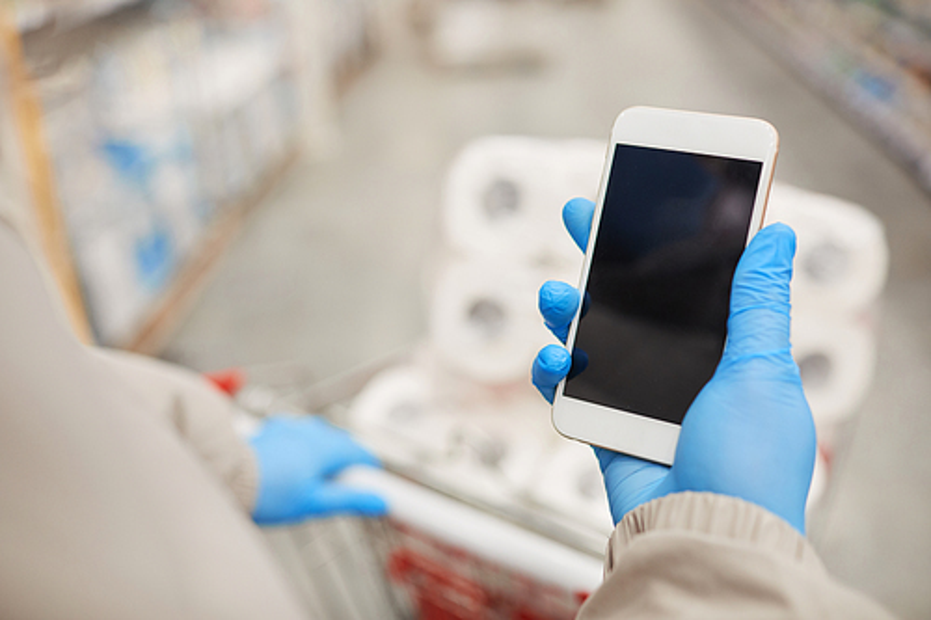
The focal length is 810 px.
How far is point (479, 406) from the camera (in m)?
0.868
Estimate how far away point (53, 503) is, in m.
0.373
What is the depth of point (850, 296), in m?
0.653
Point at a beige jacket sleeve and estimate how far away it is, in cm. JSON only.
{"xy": [190, 417], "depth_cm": 58.5}
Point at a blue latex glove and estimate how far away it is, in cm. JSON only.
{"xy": [734, 401], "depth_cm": 31.5}
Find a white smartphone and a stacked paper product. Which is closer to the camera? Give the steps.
White smartphone: pixel (661, 272), depth ~ 31.8 cm
Stacked paper product: pixel (833, 306), depth ~ 66.5 cm
Compare the depths: 31.8 < 66.5
Closer: white smartphone
